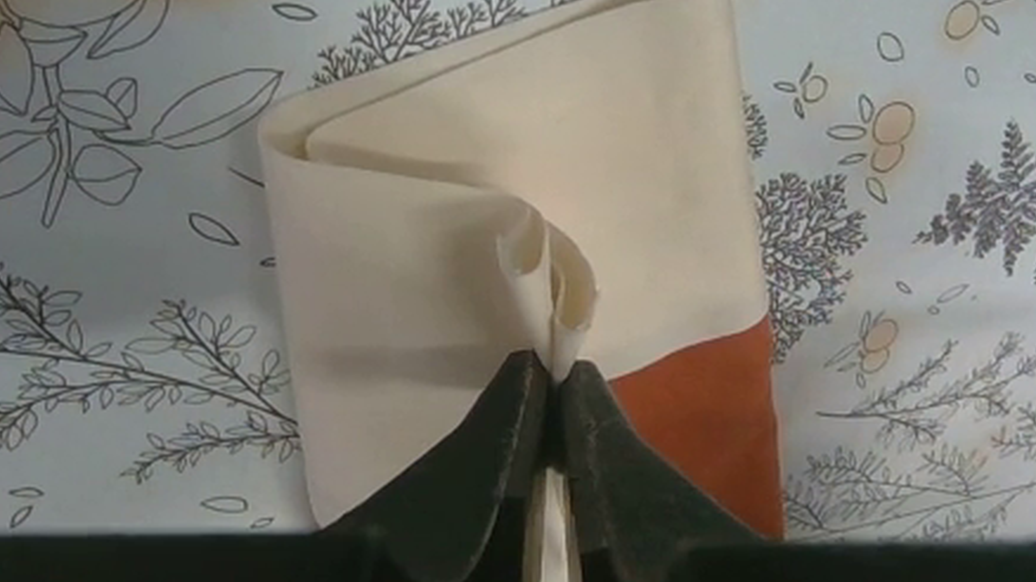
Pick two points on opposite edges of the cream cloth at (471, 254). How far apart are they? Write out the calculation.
True span: about 8.9 cm
Edge pixels: (285, 318), (746, 161)
Span in the image = sqrt((746 - 285)^2 + (318 - 161)^2) = 487 px
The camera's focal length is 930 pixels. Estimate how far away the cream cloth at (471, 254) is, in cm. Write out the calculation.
Distance from the camera = focal length * true span / span in the image = 930 * 8.9 / 487 = 17.0 cm
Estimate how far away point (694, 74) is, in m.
0.163
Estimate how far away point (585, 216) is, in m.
0.168
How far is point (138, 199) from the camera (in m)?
0.139
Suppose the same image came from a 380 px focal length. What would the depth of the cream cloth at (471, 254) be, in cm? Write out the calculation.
Distance from the camera = focal length * true span / span in the image = 380 * 8.9 / 487 = 6.9 cm
